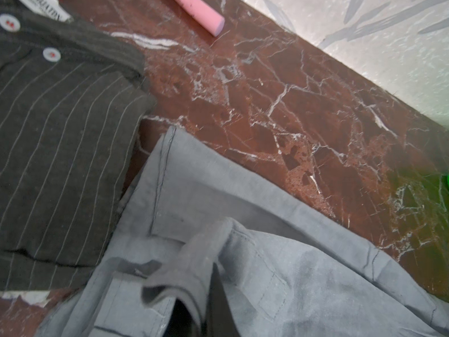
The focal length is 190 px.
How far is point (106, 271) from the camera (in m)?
0.152
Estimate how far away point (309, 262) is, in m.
0.215
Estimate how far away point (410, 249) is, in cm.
31.1
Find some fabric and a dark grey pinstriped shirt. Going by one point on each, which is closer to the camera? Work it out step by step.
Fabric: pixel (308, 280), depth: about 21.1 cm
Dark grey pinstriped shirt: pixel (34, 128), depth: about 13.1 cm
Depths: 13.1 < 21.1
Answer: dark grey pinstriped shirt
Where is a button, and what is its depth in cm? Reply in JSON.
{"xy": [10, 23], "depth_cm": 14.4}
